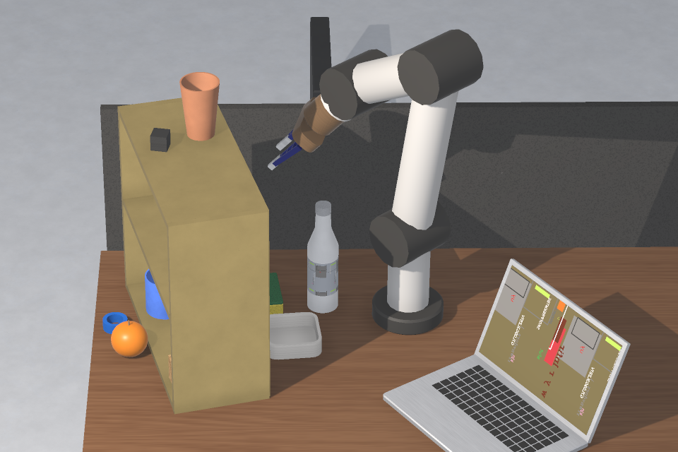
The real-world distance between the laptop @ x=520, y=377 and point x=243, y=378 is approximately 0.52 m.
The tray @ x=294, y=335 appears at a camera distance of 4.90 m.
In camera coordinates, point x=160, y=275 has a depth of 4.69 m.
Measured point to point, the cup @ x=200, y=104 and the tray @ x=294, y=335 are 0.52 m apart.
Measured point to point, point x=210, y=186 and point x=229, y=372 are 0.35 m apart.
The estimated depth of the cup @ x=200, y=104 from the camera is 4.66 m.
